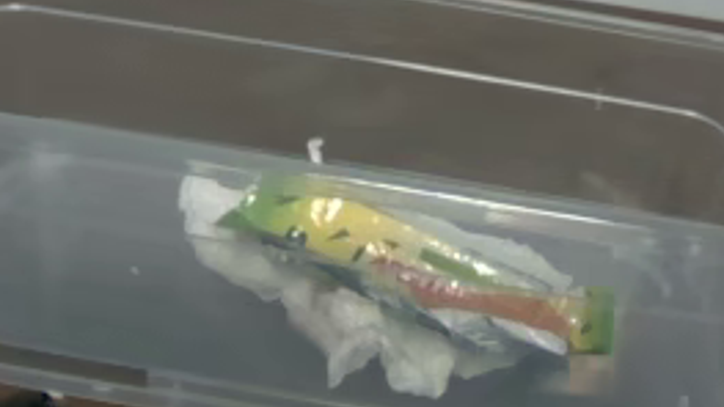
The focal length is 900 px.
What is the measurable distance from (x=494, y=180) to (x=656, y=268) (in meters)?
0.152

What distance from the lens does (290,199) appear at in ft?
0.842

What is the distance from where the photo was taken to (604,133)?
364 millimetres

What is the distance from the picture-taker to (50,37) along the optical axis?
38.0 centimetres

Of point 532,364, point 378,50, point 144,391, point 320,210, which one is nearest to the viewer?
point 320,210

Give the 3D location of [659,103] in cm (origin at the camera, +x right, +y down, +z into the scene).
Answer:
(11.9, -4.0, 34.7)

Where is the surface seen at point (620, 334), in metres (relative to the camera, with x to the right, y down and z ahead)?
(0.080, 0.040, 0.271)

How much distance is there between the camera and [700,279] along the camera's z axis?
0.811 ft

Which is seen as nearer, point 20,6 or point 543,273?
point 543,273

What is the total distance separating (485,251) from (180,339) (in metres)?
0.111

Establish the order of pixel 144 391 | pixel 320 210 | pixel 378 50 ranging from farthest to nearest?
pixel 378 50
pixel 144 391
pixel 320 210

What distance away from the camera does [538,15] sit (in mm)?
338

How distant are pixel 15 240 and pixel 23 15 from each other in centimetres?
12.5

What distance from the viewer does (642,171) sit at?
0.370 meters

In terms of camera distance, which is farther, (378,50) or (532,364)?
(378,50)

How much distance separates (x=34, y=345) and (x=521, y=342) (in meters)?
0.165

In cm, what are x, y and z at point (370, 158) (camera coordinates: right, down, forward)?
(0.5, -2.1, 40.0)

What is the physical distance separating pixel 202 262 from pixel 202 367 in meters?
0.047

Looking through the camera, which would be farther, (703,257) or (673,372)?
(673,372)

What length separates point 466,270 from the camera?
0.290m

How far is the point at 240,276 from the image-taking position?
0.281m

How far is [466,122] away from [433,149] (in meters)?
0.022

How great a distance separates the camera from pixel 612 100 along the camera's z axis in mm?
352
